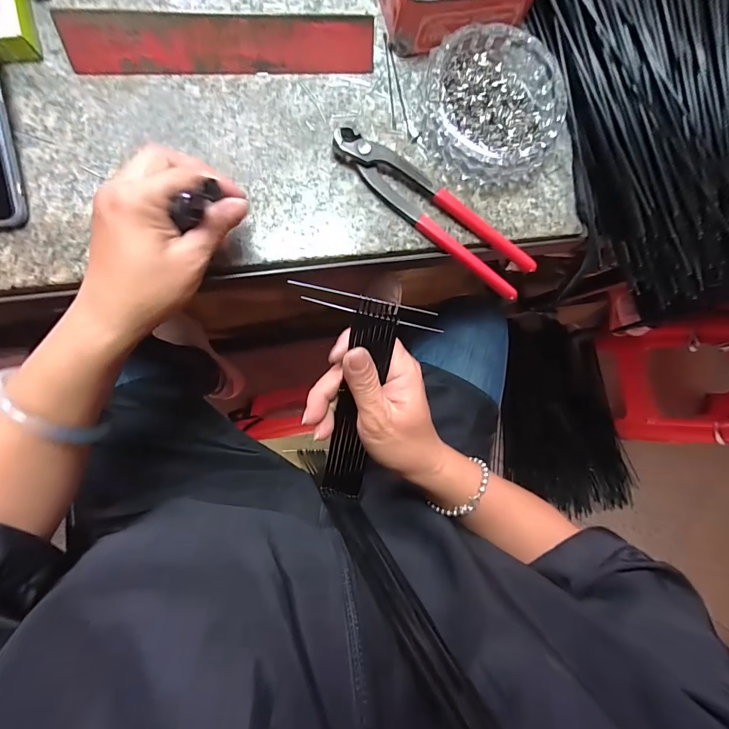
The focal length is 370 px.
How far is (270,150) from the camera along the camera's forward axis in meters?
0.304

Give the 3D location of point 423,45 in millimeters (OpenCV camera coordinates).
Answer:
(50, -268, 312)

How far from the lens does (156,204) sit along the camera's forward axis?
21.7cm

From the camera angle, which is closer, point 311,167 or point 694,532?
point 311,167

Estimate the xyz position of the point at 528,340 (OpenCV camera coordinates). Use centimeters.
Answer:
(51.3, -7.6, 116.5)

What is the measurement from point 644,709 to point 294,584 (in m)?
0.179

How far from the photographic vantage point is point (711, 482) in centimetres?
141.6

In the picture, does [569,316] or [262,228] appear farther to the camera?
[569,316]

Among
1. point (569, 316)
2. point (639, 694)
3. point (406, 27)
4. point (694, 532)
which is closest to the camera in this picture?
point (639, 694)

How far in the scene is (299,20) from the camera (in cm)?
29.0

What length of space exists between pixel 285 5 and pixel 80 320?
306mm

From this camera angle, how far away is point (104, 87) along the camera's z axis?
0.286 meters

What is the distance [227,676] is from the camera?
16.4 cm

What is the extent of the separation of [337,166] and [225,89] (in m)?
0.106

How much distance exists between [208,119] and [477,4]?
23.3 cm

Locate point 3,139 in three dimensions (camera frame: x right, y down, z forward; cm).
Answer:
(-25.3, -15.8, 26.1)

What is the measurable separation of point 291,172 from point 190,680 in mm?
329

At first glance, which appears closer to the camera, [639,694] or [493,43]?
[639,694]

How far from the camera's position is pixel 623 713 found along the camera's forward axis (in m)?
0.175

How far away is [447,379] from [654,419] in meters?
0.987

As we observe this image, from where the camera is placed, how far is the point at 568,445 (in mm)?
1194

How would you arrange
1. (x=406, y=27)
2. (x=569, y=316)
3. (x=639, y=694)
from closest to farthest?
(x=639, y=694)
(x=406, y=27)
(x=569, y=316)

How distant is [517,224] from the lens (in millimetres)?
335
